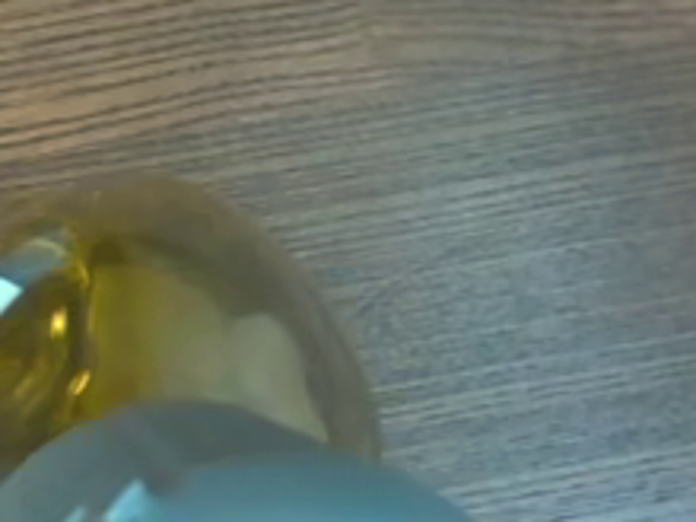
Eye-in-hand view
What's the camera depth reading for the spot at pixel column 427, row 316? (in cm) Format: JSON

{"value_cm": 23.9}

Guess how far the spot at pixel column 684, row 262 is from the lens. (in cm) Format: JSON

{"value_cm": 26.7}

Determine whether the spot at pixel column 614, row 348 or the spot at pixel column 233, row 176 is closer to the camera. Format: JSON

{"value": "spot at pixel column 233, row 176"}

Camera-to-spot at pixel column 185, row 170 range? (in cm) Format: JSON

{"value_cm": 21.5}

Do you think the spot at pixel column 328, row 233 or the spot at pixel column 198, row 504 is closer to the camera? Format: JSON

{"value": "spot at pixel column 198, row 504"}

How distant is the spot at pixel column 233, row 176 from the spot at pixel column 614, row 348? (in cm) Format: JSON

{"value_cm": 10.0}

